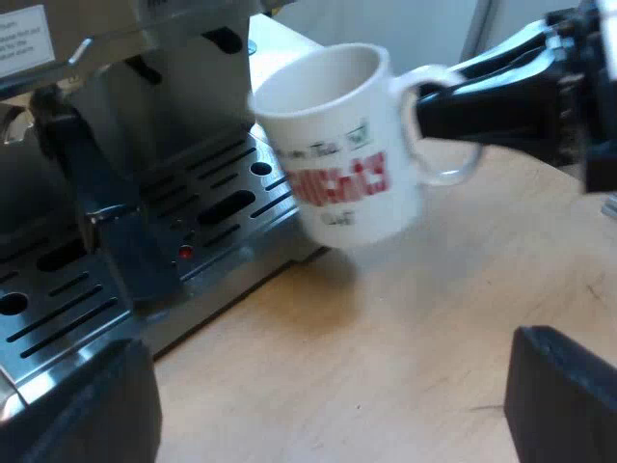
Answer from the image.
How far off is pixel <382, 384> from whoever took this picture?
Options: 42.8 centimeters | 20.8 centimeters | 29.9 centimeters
42.8 centimeters
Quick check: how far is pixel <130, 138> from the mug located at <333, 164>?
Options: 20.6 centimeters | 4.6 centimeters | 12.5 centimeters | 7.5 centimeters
20.6 centimeters
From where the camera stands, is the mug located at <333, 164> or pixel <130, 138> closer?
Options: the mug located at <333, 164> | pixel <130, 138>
the mug located at <333, 164>
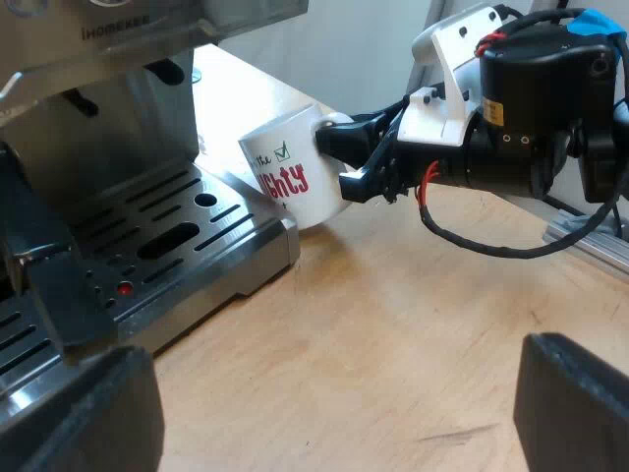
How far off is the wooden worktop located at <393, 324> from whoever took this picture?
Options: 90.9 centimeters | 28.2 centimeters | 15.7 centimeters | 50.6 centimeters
50.6 centimeters
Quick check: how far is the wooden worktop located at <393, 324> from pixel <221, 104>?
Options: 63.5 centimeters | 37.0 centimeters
37.0 centimeters
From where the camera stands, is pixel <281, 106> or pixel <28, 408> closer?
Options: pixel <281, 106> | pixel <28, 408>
pixel <28, 408>
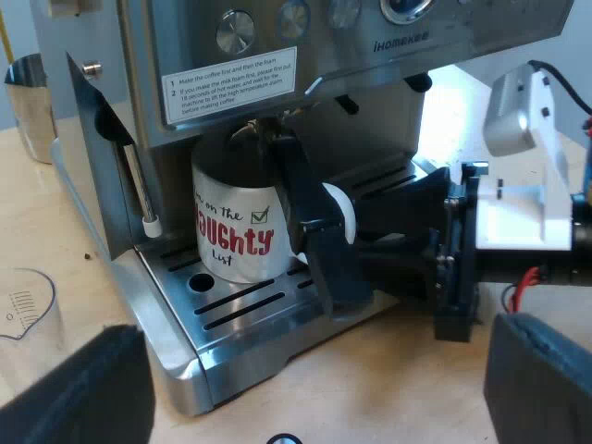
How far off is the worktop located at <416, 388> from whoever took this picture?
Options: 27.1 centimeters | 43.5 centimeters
43.5 centimeters
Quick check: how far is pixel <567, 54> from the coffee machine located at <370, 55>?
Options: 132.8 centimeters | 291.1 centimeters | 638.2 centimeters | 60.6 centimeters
132.8 centimeters
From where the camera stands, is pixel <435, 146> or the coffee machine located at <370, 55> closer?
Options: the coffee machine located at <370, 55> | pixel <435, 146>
the coffee machine located at <370, 55>
